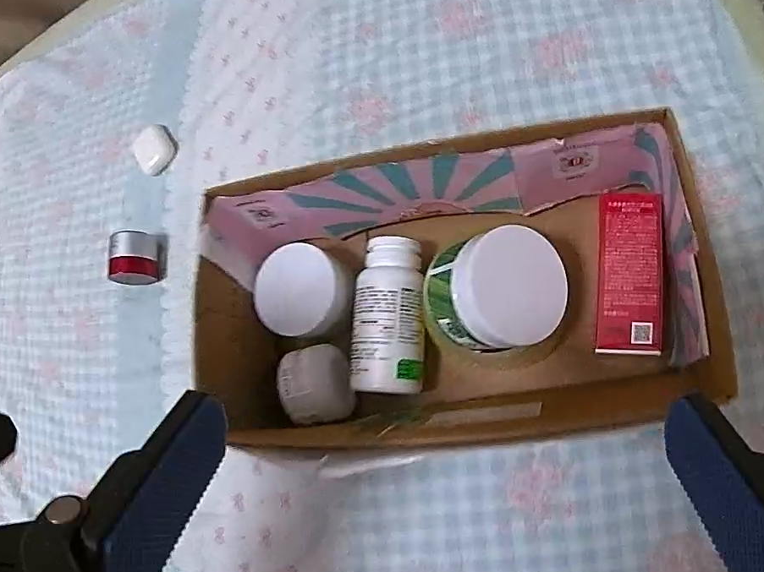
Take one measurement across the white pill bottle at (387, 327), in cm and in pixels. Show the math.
Physical size: about 10.6 cm
Edges: (387, 236), (387, 394)
Apparent size = 394 - 236 = 158 px
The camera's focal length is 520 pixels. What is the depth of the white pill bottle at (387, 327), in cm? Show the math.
Depth = focal length * physical size / apparent size = 520 * 10.6 / 158 = 34.9 cm
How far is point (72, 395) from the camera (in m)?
0.442
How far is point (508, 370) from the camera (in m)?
0.347
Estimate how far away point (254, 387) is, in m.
0.348
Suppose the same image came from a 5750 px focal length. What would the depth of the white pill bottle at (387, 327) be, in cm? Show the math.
Depth = focal length * physical size / apparent size = 5750 * 10.6 / 158 = 385.8 cm
